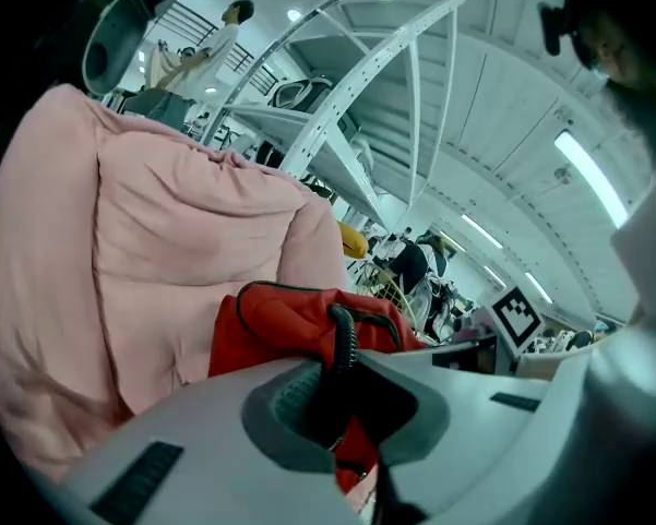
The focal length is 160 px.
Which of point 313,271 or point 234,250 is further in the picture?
point 313,271

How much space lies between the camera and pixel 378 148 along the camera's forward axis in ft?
3.59

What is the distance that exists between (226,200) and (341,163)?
0.36 meters

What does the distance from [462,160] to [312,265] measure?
3.16m

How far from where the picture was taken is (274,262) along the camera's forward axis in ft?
1.21

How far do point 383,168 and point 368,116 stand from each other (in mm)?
676

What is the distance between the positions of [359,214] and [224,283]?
2.15 metres

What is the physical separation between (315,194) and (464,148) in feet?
10.02

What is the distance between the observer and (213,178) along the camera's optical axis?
201 mm

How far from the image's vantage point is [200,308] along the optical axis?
0.25 metres

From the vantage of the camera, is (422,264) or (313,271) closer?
(313,271)

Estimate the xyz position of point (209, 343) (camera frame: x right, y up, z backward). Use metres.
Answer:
(-0.233, -0.155, -0.262)

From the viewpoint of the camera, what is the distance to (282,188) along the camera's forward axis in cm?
29.3

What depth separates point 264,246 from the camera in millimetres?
317

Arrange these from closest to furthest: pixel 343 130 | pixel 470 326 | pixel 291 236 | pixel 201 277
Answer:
1. pixel 470 326
2. pixel 201 277
3. pixel 291 236
4. pixel 343 130

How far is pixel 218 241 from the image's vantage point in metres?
0.23

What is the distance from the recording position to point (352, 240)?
3.029 ft

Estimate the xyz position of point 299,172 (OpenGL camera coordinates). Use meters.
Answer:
(-0.066, 0.205, -0.350)

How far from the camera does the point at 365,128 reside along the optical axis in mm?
923

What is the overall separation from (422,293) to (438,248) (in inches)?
13.18

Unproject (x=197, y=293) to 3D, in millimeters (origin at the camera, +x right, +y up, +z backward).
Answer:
(-231, -52, -246)

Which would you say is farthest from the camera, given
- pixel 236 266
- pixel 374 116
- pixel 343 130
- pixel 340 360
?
pixel 374 116

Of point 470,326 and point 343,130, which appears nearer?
point 470,326
